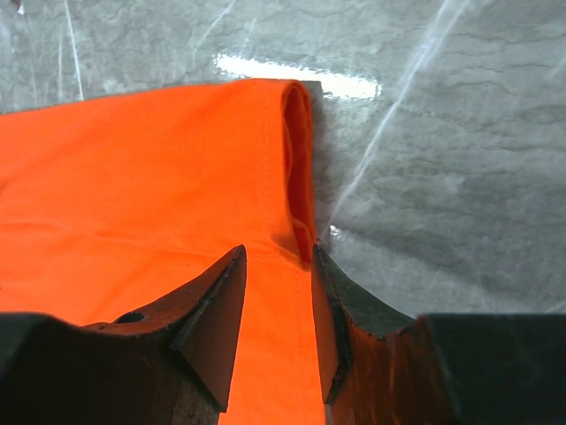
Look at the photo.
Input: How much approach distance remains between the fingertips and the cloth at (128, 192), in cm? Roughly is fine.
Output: 6 centimeters
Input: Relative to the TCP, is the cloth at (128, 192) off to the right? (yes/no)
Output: no
